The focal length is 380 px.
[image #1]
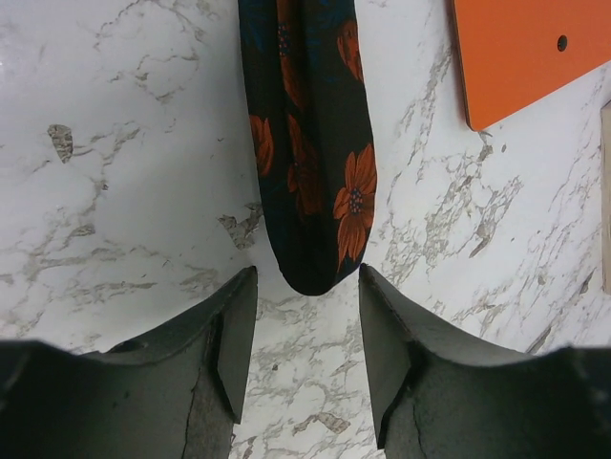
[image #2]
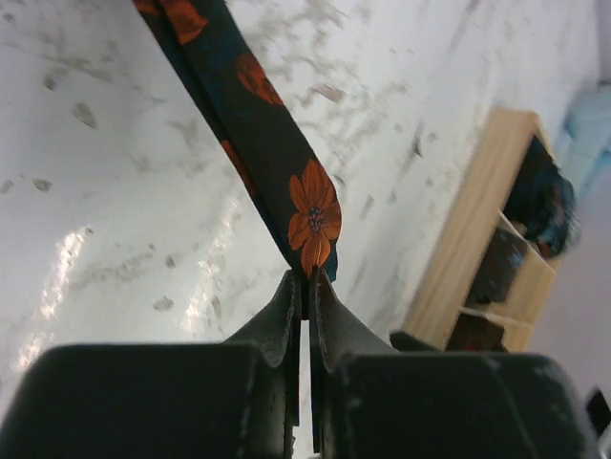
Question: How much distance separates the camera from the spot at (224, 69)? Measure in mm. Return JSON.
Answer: {"value_mm": 119}

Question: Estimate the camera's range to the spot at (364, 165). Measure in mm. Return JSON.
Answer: {"value_mm": 294}

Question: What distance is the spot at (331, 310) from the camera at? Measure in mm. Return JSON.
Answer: {"value_mm": 100}

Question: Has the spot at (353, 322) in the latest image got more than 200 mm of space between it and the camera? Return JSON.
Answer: {"value": false}

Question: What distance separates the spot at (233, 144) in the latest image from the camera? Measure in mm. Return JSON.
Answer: {"value_mm": 122}

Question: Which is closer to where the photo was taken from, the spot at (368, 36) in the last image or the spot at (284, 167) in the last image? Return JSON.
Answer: {"value": "spot at (284, 167) in the last image"}

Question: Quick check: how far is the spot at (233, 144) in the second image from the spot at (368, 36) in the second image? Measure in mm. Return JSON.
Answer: {"value_mm": 183}

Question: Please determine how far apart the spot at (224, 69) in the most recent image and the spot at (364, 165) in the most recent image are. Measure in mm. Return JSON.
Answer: {"value_mm": 188}

